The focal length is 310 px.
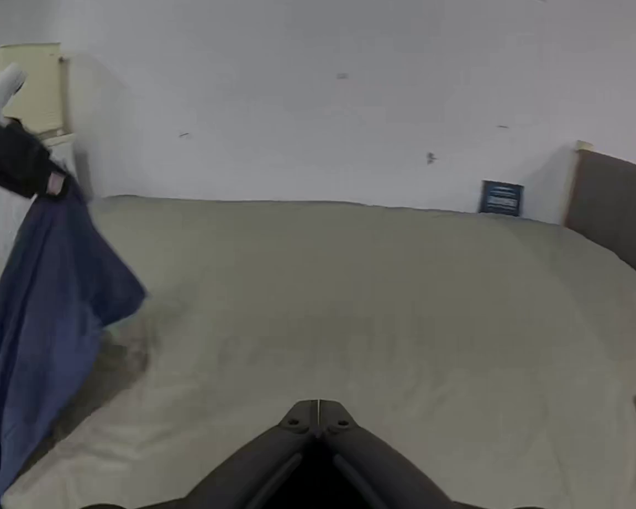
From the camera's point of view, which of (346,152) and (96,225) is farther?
(346,152)

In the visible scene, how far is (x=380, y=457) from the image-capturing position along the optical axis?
0.226 ft

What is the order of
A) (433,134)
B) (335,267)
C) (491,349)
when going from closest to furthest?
(491,349) < (335,267) < (433,134)

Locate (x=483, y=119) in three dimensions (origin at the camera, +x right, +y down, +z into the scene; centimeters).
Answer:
(59.9, -49.7, 98.0)

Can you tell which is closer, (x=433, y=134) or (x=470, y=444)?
(x=470, y=444)

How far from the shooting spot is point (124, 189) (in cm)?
131.1

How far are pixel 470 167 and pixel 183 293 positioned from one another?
1047mm

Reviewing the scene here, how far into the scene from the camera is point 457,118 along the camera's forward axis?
0.999 m

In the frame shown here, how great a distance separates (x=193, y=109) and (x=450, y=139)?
1.001 m

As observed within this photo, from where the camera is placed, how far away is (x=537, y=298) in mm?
518

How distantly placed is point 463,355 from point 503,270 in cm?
33.1

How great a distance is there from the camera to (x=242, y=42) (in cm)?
99.1

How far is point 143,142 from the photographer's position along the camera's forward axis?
1.207 metres

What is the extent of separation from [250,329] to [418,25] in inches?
43.77

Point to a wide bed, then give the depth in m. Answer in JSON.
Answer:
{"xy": [366, 330], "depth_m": 0.457}

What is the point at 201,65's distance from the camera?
1043 mm

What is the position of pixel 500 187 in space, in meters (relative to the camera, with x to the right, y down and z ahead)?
(0.700, -0.265, 1.064)

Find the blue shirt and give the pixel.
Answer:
(23, 358)

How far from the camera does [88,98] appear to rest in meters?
1.146
